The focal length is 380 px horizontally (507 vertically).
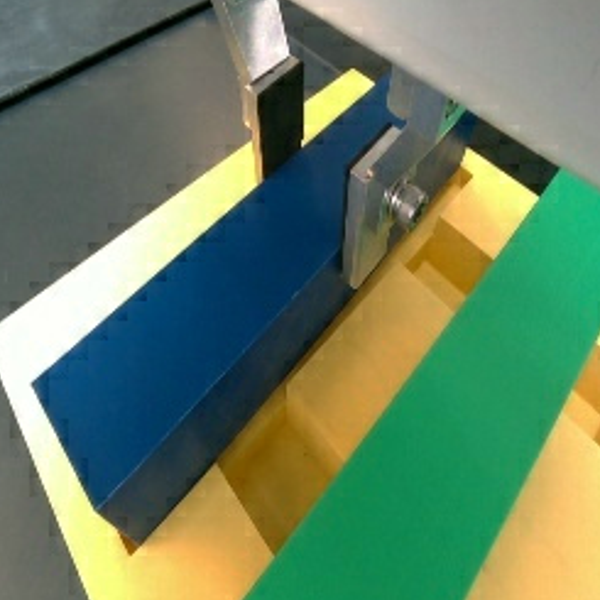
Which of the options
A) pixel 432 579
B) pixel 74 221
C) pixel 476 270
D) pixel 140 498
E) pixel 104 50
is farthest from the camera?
pixel 104 50

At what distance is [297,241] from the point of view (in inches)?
5.57

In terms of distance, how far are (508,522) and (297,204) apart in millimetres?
111

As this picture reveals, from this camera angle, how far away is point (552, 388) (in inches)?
4.54

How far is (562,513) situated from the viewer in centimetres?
12.5

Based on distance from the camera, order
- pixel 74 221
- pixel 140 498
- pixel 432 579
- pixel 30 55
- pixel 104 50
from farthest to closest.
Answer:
pixel 104 50 → pixel 30 55 → pixel 74 221 → pixel 140 498 → pixel 432 579

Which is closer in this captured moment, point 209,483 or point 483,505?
point 483,505

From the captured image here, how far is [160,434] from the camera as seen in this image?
10.7 centimetres

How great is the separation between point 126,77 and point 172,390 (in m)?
0.308

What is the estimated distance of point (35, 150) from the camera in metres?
0.292

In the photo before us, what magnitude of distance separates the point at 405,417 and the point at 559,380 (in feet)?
0.163

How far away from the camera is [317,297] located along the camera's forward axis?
0.470 feet

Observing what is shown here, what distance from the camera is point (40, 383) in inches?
4.47

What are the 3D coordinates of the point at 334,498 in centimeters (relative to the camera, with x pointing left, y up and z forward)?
(-0.9, -3.9, 10.0)

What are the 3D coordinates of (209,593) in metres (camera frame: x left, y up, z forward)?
(0.027, -0.067, 0.114)

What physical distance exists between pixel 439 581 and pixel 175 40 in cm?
40.0

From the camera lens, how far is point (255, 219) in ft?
0.479

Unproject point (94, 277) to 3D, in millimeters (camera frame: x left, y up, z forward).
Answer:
(92, 7, 168)

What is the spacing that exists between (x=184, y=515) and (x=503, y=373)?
0.352ft

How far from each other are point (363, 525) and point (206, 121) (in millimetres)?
277

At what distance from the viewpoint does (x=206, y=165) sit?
28.5 cm

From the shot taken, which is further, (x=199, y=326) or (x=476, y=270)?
(x=476, y=270)

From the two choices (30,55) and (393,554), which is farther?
(30,55)
